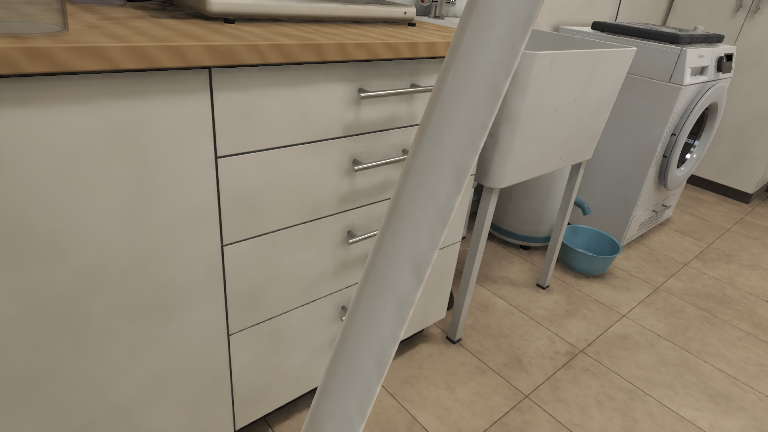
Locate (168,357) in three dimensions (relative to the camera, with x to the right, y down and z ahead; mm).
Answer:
(-362, 238, 788)

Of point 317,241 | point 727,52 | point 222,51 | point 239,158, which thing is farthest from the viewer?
point 727,52

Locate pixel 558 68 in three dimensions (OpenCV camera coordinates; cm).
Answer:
(40.9, -34.6, 109.9)

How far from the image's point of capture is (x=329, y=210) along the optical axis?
88.9cm

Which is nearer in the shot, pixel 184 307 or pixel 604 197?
pixel 184 307

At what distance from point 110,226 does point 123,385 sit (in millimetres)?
288

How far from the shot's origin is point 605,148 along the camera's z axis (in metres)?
2.003

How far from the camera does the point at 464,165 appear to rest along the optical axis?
0.307 ft

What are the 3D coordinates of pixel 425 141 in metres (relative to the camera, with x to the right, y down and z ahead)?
(0.008, -0.015, 0.093)

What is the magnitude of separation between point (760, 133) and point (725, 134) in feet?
0.519

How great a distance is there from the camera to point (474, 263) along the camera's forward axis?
1.299 metres

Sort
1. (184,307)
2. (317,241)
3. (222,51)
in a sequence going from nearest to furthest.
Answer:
1. (222,51)
2. (184,307)
3. (317,241)

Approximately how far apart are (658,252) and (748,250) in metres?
0.495

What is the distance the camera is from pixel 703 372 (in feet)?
4.697

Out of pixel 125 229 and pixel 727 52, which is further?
pixel 727 52

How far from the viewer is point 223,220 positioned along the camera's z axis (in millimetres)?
746

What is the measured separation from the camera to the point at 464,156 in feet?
0.304

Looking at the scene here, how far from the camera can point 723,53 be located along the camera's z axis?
195.8 centimetres

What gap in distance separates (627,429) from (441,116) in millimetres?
1404

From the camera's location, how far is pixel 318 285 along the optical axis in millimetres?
956

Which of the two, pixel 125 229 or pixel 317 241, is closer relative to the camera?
pixel 125 229

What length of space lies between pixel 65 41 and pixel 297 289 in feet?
1.828

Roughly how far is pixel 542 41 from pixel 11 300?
153.8 centimetres
